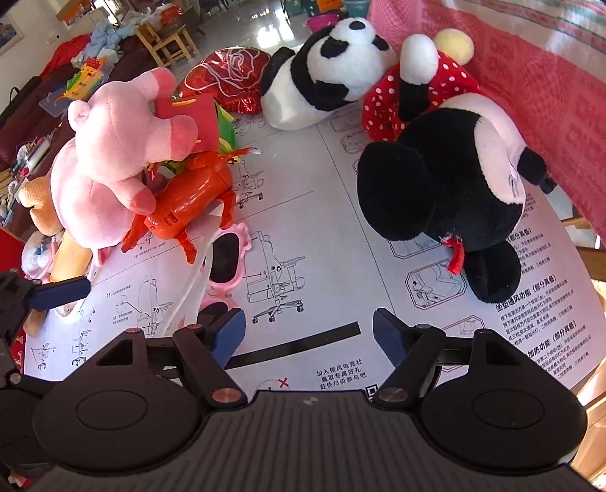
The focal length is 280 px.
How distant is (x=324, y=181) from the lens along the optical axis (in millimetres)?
255

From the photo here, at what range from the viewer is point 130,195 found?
201 millimetres

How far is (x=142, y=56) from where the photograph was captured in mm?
1733

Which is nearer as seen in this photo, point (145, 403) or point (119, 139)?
point (145, 403)

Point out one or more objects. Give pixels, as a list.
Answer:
- pink woven cloth (549,76)

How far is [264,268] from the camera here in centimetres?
22.8

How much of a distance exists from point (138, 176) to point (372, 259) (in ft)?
0.687

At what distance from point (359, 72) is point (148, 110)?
0.173 metres

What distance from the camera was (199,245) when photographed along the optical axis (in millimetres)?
260

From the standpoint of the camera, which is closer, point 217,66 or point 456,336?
point 456,336

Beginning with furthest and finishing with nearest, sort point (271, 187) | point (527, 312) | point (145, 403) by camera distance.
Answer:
point (271, 187)
point (527, 312)
point (145, 403)

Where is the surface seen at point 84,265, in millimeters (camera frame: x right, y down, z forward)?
(-304, 26, 290)

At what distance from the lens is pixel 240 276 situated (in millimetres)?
232

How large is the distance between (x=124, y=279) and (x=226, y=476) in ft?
1.020

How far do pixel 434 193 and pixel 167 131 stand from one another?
0.635 feet

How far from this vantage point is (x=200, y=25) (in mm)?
2454

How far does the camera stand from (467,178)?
0.422 feet

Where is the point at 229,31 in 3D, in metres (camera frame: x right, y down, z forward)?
(-0.849, -2.212, 2.226)
